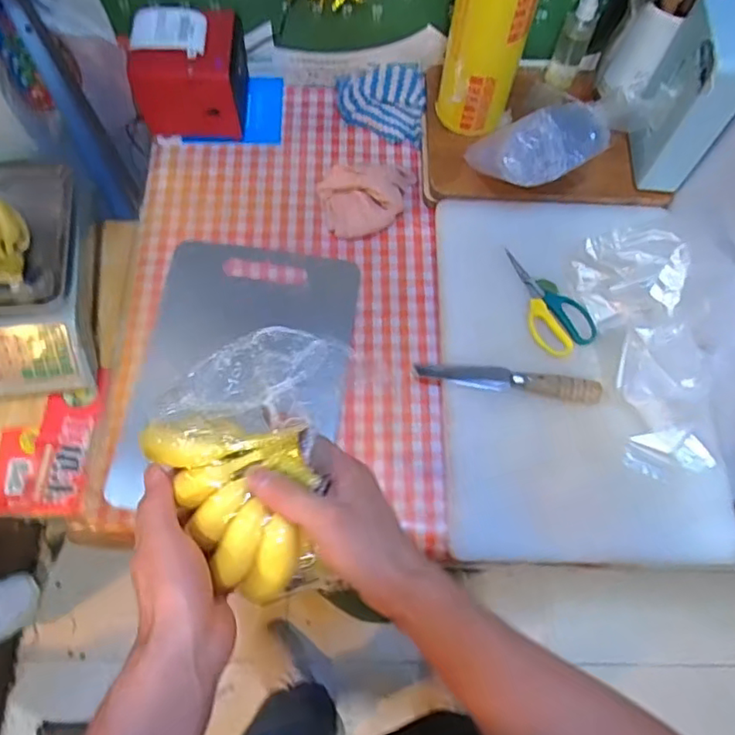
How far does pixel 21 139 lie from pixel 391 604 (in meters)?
0.838

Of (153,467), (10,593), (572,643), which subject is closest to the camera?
(153,467)

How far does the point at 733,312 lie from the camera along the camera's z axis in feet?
2.136

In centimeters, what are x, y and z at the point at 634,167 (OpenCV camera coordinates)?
(35.8, -26.9, 79.0)

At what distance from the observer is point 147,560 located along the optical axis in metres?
0.362

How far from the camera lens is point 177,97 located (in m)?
0.751

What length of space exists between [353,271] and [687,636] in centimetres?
134.4

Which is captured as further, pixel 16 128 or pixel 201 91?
pixel 16 128

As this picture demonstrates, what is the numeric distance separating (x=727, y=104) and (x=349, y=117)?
1.526 ft

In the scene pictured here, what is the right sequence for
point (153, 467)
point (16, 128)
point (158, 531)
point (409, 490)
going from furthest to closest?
point (16, 128) > point (409, 490) > point (153, 467) > point (158, 531)

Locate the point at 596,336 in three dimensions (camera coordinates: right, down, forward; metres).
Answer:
(0.271, -0.036, 0.695)

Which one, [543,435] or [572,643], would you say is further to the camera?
[572,643]

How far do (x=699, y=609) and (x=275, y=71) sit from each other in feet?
5.034

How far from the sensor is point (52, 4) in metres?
0.768

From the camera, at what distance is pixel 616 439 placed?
0.651m

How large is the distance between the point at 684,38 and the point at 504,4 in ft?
0.722

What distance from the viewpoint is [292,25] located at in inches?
30.95

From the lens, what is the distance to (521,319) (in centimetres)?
72.9

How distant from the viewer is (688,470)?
2.102 ft

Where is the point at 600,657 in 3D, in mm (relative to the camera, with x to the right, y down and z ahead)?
(597, 741, 1505)

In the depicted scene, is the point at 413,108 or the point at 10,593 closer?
the point at 413,108

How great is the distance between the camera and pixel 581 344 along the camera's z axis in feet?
2.290

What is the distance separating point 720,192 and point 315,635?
1.159 m
